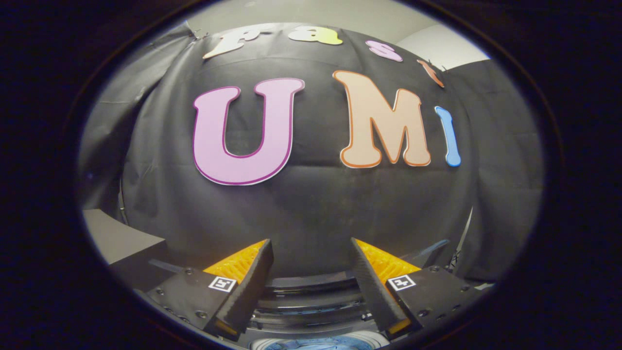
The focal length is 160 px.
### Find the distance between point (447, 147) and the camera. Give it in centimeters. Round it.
I'd say 44 centimeters.

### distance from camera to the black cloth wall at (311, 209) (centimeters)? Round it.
I'd say 36 centimeters.

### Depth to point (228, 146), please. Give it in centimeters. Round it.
Approximately 33 centimeters.

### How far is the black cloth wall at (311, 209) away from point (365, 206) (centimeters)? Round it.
Close to 13 centimeters.

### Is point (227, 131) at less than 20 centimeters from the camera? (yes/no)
no

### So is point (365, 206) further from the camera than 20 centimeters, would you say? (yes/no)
yes

